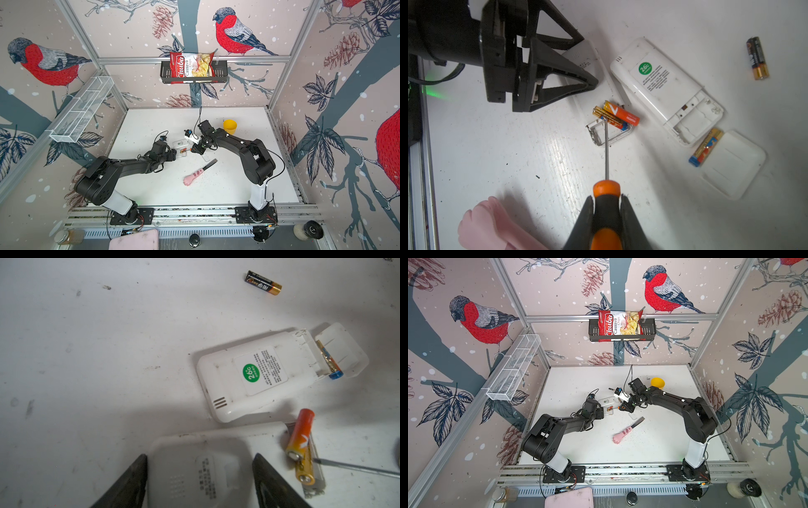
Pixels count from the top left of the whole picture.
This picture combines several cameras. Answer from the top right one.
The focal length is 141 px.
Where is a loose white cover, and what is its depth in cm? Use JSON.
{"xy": [733, 164], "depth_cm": 14.0}
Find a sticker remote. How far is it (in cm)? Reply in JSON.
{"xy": [661, 84], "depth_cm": 15.3}
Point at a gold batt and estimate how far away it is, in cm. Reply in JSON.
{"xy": [614, 120], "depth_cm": 15.6}
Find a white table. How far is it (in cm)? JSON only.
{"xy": [516, 162], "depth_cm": 19.5}
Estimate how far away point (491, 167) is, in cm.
20.3
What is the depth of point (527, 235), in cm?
16.5
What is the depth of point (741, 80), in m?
0.154
